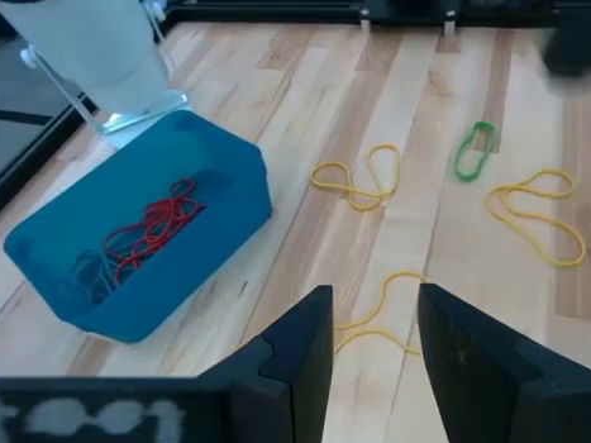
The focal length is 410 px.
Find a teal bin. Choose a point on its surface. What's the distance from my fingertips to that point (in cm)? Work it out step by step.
Where the fingertips would meet: pixel (380, 304), depth: about 11.0 cm
Teal bin: pixel (182, 149), depth: about 39.7 cm
Forward = object depth - fingertip depth = 39.7 - 11.0 = 28.7 cm
Right of the fingertips: about -16.5 cm
Down from the fingertips: about -9.9 cm
Total distance = sqrt(forward^2 + right^2 + down^2) = sqrt(28.7^2 + (-16.5)^2 + (-9.9)^2) = 34.6 cm
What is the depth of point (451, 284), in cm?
31.2
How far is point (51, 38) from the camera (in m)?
0.34
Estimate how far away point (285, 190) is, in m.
0.39
